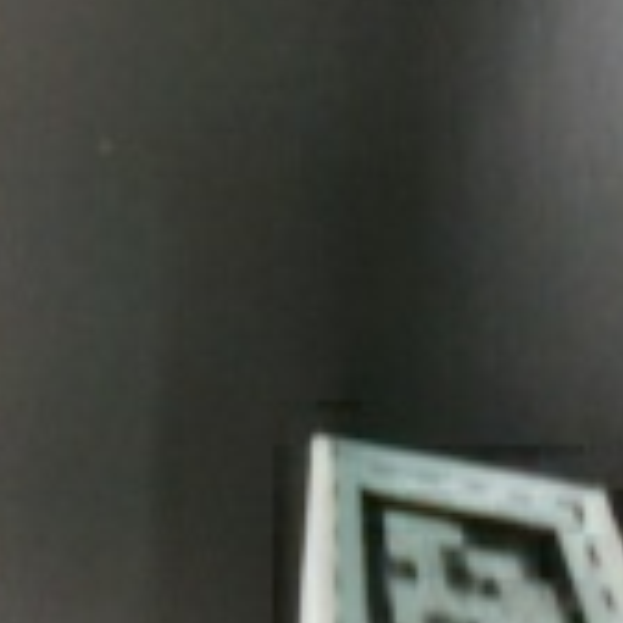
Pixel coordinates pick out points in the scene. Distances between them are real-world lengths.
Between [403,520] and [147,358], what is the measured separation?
2.8 centimetres

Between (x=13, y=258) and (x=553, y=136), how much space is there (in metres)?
0.055

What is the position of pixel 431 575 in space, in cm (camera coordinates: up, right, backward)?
(-1.3, 1.1, -7.9)

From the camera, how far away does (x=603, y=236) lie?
0.088 meters

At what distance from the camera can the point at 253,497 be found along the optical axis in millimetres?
94

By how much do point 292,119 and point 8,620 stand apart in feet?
0.147

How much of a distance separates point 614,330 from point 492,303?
1.2 cm

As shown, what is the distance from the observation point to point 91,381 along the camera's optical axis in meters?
0.091

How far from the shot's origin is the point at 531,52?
0.085m

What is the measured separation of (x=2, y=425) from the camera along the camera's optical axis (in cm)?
9.2

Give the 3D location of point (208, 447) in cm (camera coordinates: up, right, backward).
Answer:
(-0.8, -1.1, -9.3)

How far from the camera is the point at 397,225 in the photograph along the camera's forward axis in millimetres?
88

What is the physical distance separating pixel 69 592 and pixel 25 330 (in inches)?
0.68

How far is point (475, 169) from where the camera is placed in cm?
8.7

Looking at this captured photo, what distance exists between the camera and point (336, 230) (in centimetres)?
8.8

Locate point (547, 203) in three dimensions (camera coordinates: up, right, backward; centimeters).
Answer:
(0.6, 2.3, -8.8)

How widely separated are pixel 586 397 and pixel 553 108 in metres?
0.018

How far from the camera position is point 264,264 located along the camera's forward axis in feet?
0.292
